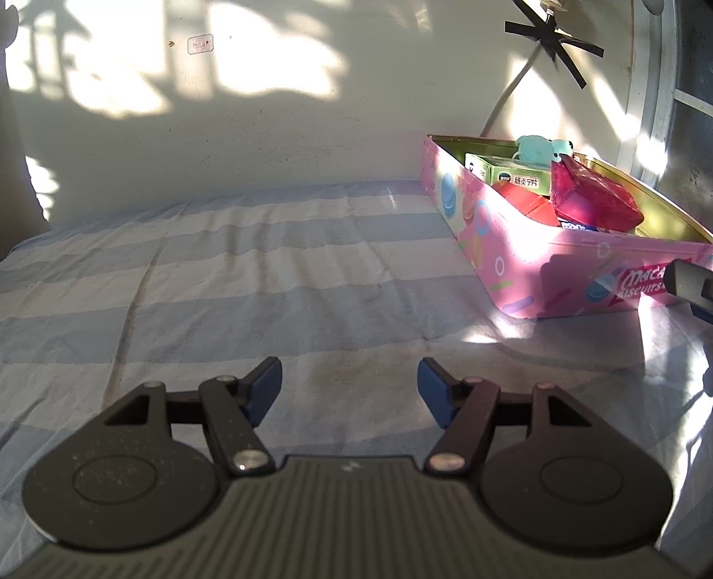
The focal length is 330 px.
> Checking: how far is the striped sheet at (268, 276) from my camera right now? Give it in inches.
10.3
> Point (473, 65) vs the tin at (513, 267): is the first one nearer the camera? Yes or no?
no
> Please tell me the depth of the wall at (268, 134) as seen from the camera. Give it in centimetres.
39.8
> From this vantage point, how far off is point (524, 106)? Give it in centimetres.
41.5
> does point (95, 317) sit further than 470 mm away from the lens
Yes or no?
no
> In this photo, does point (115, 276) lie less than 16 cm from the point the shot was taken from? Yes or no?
no
